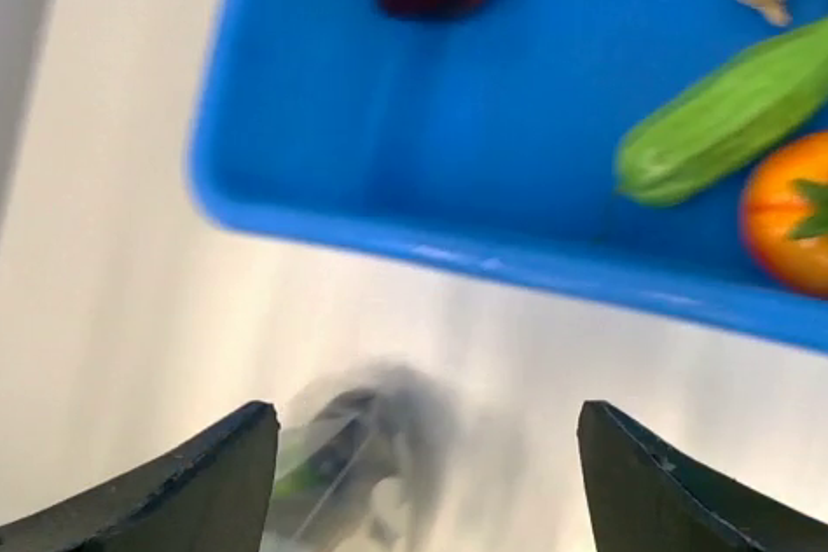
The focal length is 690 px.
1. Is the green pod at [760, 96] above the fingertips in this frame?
Yes.
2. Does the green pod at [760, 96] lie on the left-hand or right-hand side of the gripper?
Right.
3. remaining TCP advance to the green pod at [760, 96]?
Around 20.5 cm.
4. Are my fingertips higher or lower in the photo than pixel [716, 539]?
Higher.
